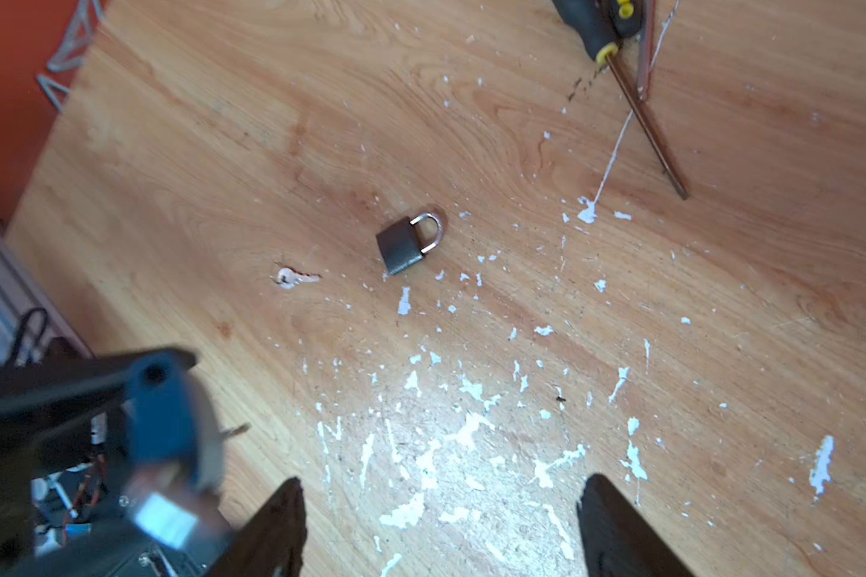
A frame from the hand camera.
Looking at this shot, is the grey padlock on the right side of the fingertips? no
Should the gripper move to the right or to the left in order to line up with the small key? left
